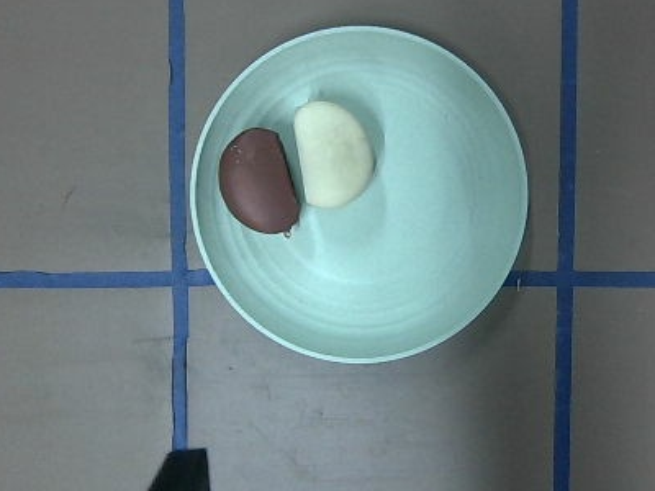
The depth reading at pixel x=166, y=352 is 19.6 inches.
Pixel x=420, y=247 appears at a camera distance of 18.5 inches.
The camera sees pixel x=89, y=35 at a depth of 18.8 inches.
